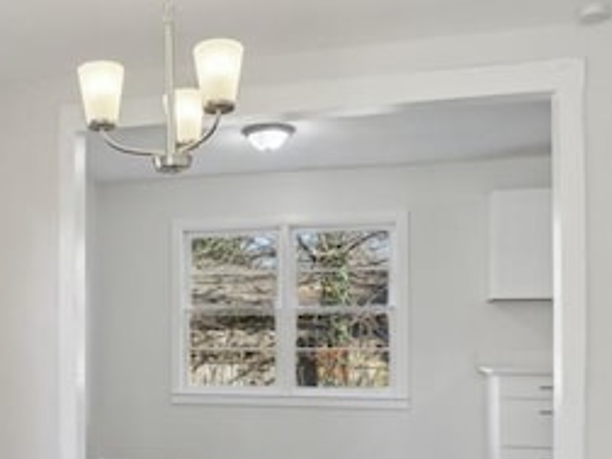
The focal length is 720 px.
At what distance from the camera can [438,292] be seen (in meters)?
6.14

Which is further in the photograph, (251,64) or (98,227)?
(98,227)

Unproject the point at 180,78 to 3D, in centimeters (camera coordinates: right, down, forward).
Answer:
(-65, -75, 377)

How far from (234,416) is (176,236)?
1.63 meters

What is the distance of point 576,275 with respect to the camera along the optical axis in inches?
141

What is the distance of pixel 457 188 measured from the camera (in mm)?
6215

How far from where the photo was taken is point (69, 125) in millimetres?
3796

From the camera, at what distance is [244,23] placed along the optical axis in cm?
341

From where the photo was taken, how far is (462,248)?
617cm

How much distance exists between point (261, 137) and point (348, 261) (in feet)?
6.19

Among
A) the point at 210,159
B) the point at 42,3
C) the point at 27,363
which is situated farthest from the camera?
the point at 210,159

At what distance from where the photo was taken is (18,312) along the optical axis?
3700mm

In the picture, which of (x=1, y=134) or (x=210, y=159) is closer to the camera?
(x=1, y=134)

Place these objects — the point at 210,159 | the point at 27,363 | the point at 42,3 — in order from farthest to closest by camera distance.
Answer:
the point at 210,159
the point at 27,363
the point at 42,3

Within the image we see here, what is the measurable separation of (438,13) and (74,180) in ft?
6.14

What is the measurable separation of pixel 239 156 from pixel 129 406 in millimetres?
2358

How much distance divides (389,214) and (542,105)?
1.54m

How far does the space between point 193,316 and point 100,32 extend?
3368 mm

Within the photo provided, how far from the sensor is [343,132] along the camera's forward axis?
17.0 feet

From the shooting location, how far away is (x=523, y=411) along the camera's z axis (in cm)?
537

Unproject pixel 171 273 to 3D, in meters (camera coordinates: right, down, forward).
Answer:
(-1.18, 0.37, 6.27)

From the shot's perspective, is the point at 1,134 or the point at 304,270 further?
the point at 304,270

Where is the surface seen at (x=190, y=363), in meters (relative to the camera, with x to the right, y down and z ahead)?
(-1.00, 1.16, 6.22)
